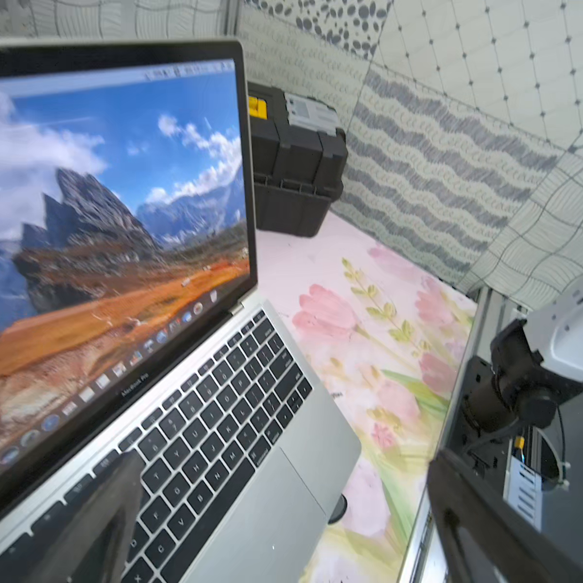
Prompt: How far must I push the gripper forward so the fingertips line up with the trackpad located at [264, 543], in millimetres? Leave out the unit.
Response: 93

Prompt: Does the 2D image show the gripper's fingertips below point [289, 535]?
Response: no

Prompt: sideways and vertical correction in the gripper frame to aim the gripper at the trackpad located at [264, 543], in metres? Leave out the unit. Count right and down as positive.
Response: -0.019, 0.224

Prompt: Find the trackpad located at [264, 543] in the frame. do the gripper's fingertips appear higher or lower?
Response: higher

